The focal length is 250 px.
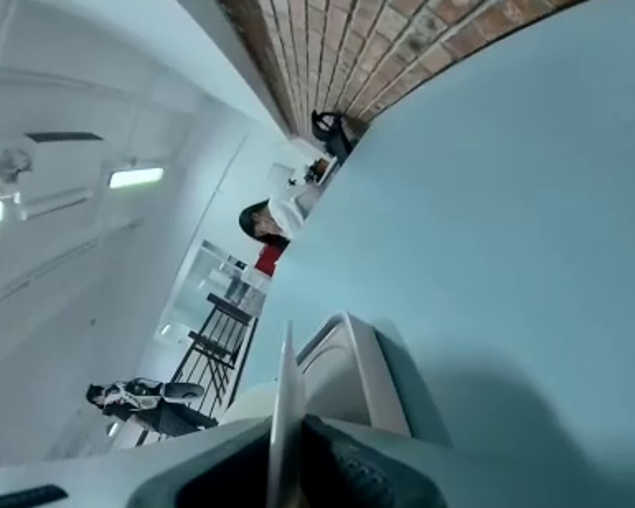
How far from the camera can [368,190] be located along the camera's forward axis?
0.496 meters

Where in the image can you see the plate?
(277, 446)

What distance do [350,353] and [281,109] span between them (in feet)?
8.987

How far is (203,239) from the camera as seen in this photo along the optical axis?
14.900 ft

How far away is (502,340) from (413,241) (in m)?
0.147

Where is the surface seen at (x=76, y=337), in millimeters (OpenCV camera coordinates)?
(-3920, 1217, 2872)

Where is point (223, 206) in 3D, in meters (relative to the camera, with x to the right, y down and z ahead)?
(-1.693, -0.889, 4.390)

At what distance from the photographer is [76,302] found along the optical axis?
2.725 metres

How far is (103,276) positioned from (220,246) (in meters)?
2.158

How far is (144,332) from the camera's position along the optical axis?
4.333m

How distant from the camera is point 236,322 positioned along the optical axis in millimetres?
4857

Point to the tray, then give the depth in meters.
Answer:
(375, 362), 0.161 meters

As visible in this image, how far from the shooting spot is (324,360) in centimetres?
20.3

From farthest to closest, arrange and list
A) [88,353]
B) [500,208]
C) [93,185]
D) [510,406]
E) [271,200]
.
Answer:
[88,353], [93,185], [271,200], [500,208], [510,406]

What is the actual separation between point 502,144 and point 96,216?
3.854m

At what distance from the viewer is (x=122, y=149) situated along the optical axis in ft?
8.360

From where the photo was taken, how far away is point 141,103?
7.983 ft

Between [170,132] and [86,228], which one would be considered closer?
[86,228]

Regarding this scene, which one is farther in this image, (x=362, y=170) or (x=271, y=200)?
(x=271, y=200)
